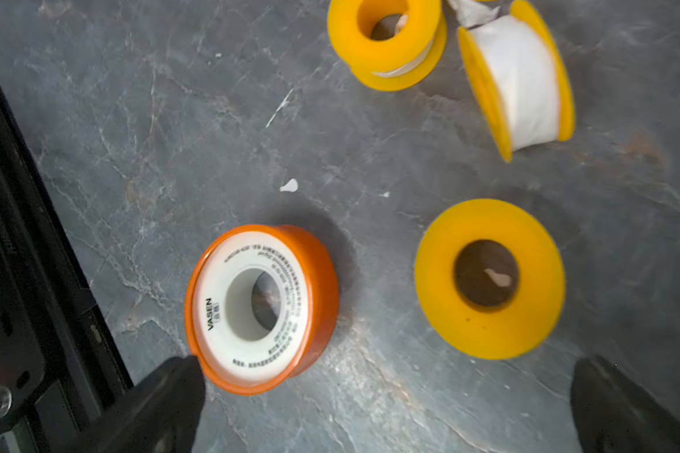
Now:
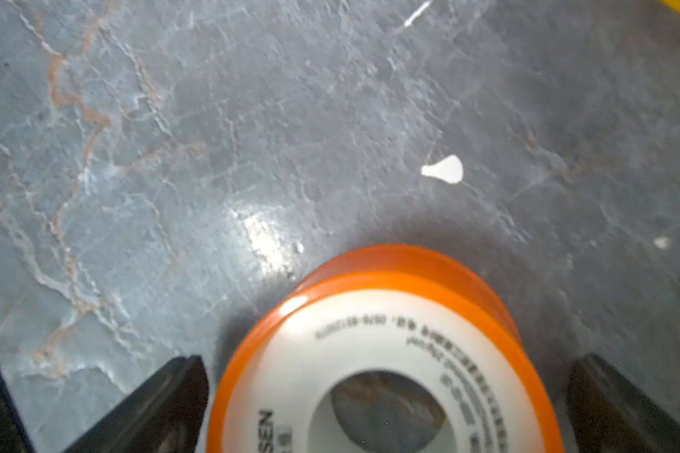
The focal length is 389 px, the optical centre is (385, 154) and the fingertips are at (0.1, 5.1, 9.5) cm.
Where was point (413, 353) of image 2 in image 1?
[261, 258]
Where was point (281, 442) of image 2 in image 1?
[215, 310]
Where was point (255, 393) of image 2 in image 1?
[203, 291]
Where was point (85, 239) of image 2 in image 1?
[143, 259]
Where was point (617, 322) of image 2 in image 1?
[372, 238]
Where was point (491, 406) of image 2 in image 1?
[291, 272]
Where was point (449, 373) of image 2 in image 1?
[274, 263]
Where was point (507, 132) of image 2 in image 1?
[314, 162]
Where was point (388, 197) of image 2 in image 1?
[267, 205]
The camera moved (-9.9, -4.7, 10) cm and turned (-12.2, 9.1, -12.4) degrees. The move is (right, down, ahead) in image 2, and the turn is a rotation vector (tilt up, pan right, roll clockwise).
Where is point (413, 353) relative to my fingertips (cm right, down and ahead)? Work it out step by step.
In image 1: (261, 258)
Lens distortion: small
Corrected for the turn = (261, 258) rotated by (12.2, -9.1, 12.4) degrees = (182, 141)
Shift in x = 182 − 413 = -231 px
Pixels from centre = 182 − 385 = -203 px
Depth = (focal length × move right − pixels from centre × move ahead) / shift = (389 × (-9.9) − (-203) × 10) / (-231) = (-3851.1 − (-2030)) / (-231) = -1821.1 / (-231) = 7.9 cm
Right of the camera ≈ 0.6 cm
Down from the camera ≈ 3.8 cm
From the fingertips = (right, down, depth) − fingertips = (0.6, 3.8, 7.9) − (0.1, 5.1, 9.5) = (0.5, -1.3, -1.6) cm
Between the fingers? no
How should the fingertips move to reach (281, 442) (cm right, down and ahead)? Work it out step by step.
In image 1: (215, 310)
Lens distortion: small
Corrected for the turn = (215, 310) rotated by (12.2, -9.1, 12.4) degrees = (124, 183)
Shift in y = 183 − 442 = -259 px
Pixels from centre = 183 − 154 = 29 px
Depth = (focal length × move down − pixels from centre × move ahead) / shift = (389 × (-4.7) − 29 × 10) / (-259) = (-1828.3 − 290) / (-259) = -2118.3 / (-259) = 8.2 cm
Right of the camera ≈ -2.2 cm
Down from the camera ≈ 5.7 cm
From the fingertips = (right, down, depth) − fingertips = (-2.2, 5.7, 8.2) − (0.1, 5.1, 9.5) = (-2.3, 0.6, -1.3) cm
Between the fingers? maybe
